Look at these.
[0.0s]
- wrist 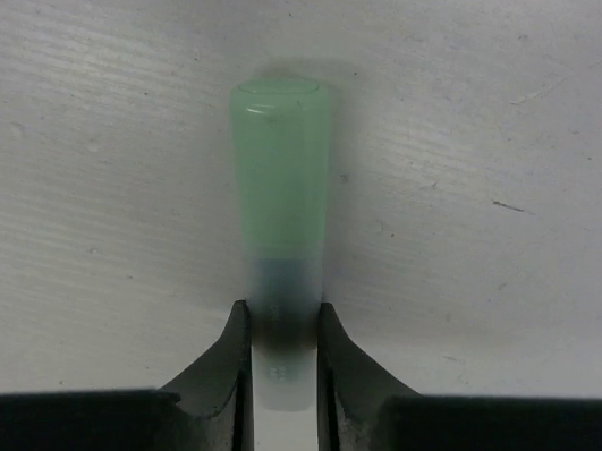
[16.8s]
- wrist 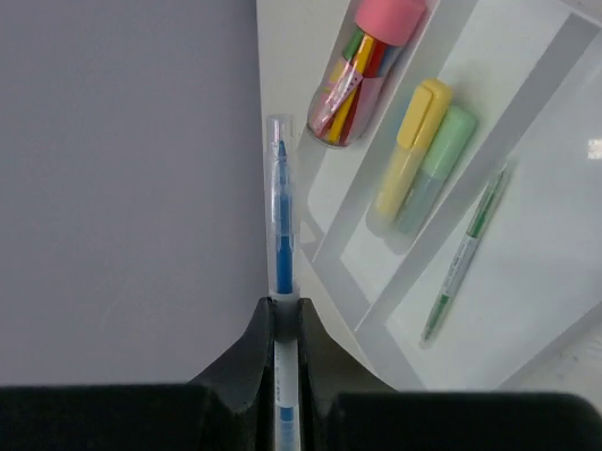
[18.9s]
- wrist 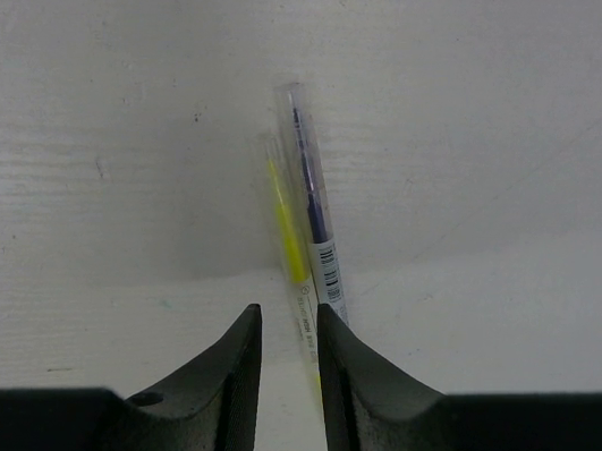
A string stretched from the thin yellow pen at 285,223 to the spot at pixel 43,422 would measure 12.7cm.
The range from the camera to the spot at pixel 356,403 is 6.8cm.
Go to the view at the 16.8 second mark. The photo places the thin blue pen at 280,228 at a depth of 12.8cm.
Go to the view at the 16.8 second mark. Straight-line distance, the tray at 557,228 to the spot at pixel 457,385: 13.6cm.
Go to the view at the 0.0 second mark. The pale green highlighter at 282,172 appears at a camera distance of 11.2cm.
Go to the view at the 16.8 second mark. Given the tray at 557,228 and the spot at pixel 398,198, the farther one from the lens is the spot at pixel 398,198.
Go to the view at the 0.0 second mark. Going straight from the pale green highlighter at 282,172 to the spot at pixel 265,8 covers 3.8cm.
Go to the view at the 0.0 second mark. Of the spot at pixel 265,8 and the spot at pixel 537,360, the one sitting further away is the spot at pixel 537,360.
